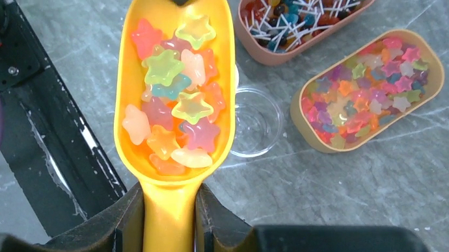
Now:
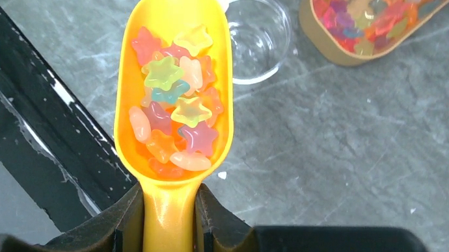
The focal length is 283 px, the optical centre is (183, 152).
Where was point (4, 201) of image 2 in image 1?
[15, 224]
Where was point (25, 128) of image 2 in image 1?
[50, 162]
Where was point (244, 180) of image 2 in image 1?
hidden
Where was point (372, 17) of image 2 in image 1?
[345, 119]
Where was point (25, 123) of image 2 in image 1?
[51, 158]
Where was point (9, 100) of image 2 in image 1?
[41, 137]
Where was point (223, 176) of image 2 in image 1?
hidden
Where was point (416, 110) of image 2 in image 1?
[377, 196]
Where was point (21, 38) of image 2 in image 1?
[63, 88]
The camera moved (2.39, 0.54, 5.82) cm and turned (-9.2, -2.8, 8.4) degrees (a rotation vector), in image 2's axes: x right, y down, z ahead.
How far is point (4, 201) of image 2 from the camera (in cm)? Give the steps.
In image 1: (15, 224)
Lens distortion: small
Without the rotation = (15, 224) rotated by (9.2, 2.8, -8.4) degrees = (47, 197)
Shift in x = 47 - 4 = 43 px
Pixels from centre = 47 - 183 = -136 px
Depth = (focal length · move right - pixels from centre · move ahead) / shift = (283 · 2.39 - (-136) · 5.82) / 43 = (676.37 - (-791.52)) / 43 = 1467.89 / 43 = 34.1 cm
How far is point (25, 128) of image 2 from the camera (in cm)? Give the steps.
In image 1: (50, 162)
Lens distortion: small
Without the rotation = (50, 162) rotated by (9.2, 2.8, -8.4) degrees = (66, 135)
Shift in x = 66 - 25 = 41 px
Pixels from centre = 66 - 183 = -117 px
Depth = (focal length · move right - pixels from centre · move ahead) / shift = (283 · 2.39 - (-117) · 5.82) / 41 = (676.37 - (-680.94)) / 41 = 1357.31 / 41 = 33.1 cm
